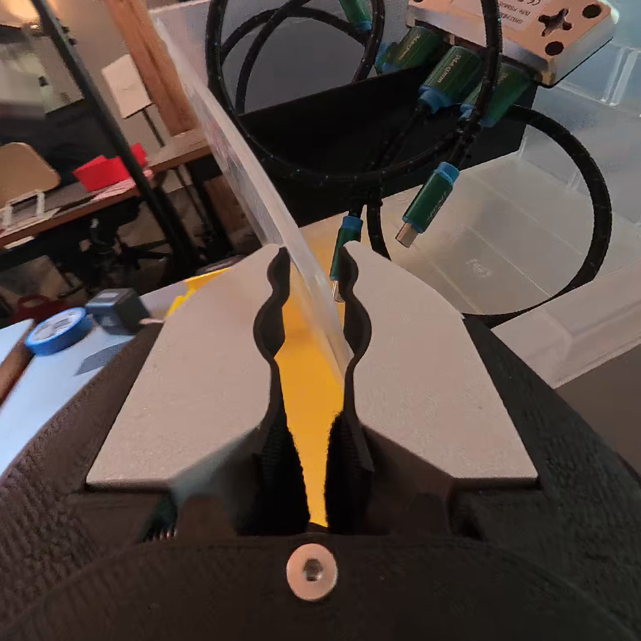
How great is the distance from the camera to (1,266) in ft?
5.940

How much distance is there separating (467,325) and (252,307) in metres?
0.047

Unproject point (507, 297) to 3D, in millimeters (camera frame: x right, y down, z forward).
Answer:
(97, -14, 223)

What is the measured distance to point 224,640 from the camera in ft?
0.157

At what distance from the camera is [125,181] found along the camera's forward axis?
1800 millimetres

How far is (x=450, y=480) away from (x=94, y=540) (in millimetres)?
49

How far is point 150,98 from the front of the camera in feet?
8.032

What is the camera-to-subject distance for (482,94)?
18.2 centimetres

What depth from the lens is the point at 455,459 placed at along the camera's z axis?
2.69 inches

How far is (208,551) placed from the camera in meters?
0.054

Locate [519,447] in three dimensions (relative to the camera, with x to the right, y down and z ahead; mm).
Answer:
(31, 19, 70)

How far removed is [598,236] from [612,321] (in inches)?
2.77

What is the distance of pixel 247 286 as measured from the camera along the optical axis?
0.339 ft

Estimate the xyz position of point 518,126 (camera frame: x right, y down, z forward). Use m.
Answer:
(0.125, -0.123, 0.260)

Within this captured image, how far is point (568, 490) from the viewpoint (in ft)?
0.212
